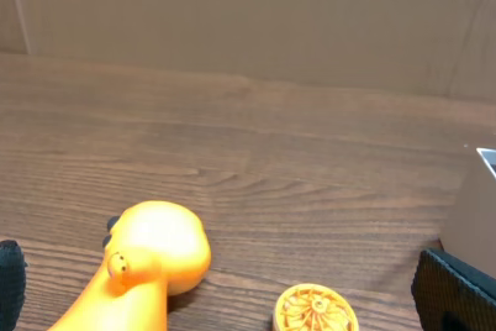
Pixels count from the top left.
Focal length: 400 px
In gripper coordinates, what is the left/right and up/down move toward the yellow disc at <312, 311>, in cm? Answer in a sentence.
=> To line the gripper up with the yellow disc at <312, 311> in its own frame, it should move 5.7 centimetres right and 14.5 centimetres down.
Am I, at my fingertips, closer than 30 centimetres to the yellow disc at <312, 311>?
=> yep
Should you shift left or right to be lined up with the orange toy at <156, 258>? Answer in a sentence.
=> Relative to my fingers, the orange toy at <156, 258> is on my left.
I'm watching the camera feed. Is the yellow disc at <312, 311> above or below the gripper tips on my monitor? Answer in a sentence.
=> The yellow disc at <312, 311> appears below the gripper tips in the picture.
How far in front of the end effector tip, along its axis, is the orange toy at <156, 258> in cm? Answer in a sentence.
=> The fingertips would draw level with the orange toy at <156, 258> after a forward move of 10.3 centimetres.
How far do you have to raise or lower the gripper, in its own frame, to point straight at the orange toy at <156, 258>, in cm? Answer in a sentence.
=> In the gripper's frame, the vertical correction needed to align with the orange toy at <156, 258> is 10.3 centimetres down.
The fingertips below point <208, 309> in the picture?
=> Nope.
